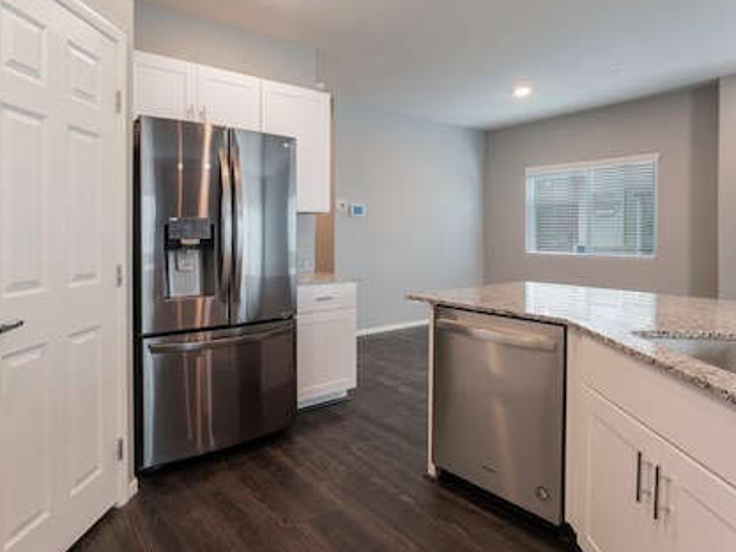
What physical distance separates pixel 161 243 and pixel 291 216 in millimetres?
854

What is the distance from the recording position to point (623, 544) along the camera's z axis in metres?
1.56

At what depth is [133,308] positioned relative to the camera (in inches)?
82.3

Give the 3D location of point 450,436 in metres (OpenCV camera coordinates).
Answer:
(0.38, 0.77, 2.30)

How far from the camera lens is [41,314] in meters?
1.46

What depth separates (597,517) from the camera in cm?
174

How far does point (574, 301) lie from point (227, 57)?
277 cm

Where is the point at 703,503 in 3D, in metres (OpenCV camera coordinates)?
(0.78, 0.53, 1.20)

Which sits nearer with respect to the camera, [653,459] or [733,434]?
[733,434]

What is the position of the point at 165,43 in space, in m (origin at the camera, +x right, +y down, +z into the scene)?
(-1.39, -1.59, 2.72)

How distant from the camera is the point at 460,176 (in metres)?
6.56

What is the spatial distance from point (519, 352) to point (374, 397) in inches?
70.5

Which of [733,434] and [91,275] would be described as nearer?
[733,434]

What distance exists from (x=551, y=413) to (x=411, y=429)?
1.25 m

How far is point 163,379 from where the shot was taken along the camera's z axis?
2.19m

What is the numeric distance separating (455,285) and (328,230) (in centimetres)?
247

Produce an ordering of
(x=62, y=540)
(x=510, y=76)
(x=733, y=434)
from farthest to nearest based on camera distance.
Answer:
(x=510, y=76) > (x=62, y=540) > (x=733, y=434)

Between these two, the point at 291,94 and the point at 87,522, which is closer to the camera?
the point at 87,522

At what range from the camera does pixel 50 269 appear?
4.88 ft

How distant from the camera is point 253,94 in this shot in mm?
2856

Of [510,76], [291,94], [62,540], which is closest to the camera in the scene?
[62,540]

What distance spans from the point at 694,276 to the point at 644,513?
4653mm

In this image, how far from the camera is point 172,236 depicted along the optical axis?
2.15 metres
